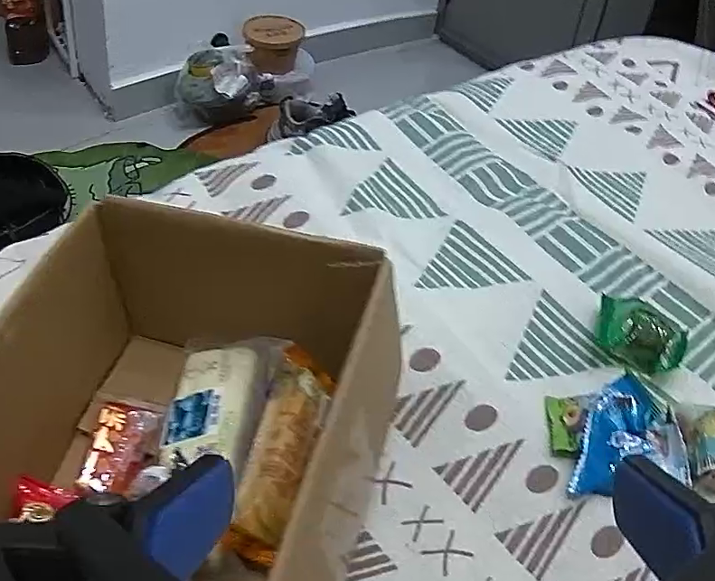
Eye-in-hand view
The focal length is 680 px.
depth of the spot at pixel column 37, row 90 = 58 in
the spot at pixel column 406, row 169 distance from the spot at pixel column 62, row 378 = 12 in
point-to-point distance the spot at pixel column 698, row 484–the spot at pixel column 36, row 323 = 13 in
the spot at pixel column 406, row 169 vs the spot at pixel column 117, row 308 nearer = the spot at pixel column 117, row 308
